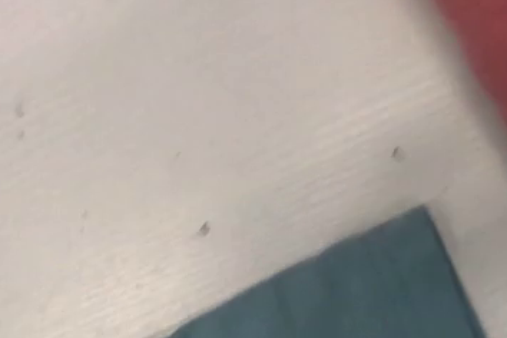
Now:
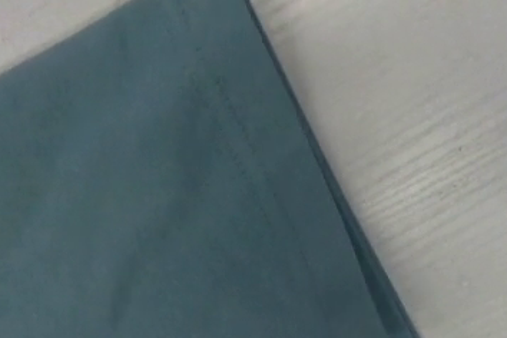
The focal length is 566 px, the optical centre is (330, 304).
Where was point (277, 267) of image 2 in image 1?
out of view
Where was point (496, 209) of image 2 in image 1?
out of view
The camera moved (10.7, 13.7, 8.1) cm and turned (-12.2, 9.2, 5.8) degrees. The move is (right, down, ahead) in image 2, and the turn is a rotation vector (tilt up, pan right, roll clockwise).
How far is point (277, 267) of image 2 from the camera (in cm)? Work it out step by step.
Match in image 1: out of view, so can't triangulate
Depth ≈ 20.1 cm
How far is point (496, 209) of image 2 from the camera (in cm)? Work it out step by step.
Match in image 1: out of view, so can't triangulate
Depth ≈ 19.7 cm
